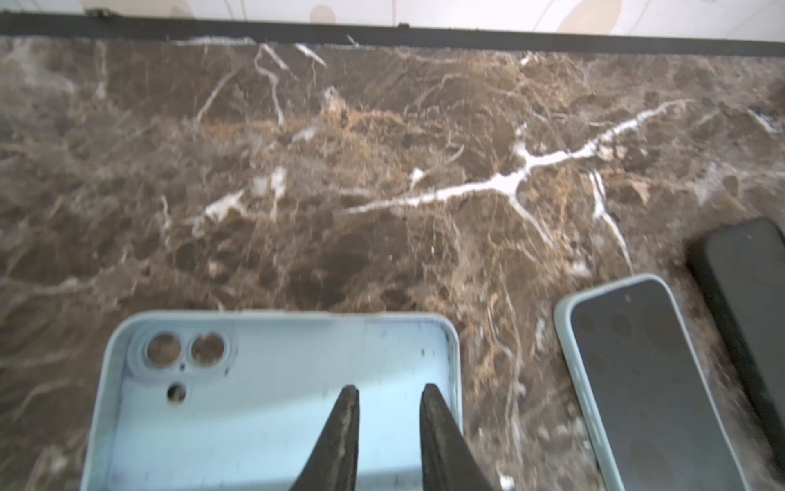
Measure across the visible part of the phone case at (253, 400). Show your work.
Real size ≈ 15.3 cm
Endpoints: (96, 400), (460, 400)
Size in pixels = 460 - 96 = 364 px
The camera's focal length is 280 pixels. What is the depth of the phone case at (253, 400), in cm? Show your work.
Distance from the camera = focal length × real size / size in pixels = 280 × 15.3 / 364 = 11.8 cm
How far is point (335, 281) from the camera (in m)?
0.140
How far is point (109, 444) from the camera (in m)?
0.108
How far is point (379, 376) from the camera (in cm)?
13.2
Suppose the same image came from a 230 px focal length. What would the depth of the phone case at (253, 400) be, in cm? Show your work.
Distance from the camera = focal length × real size / size in pixels = 230 × 15.3 / 364 = 9.7 cm
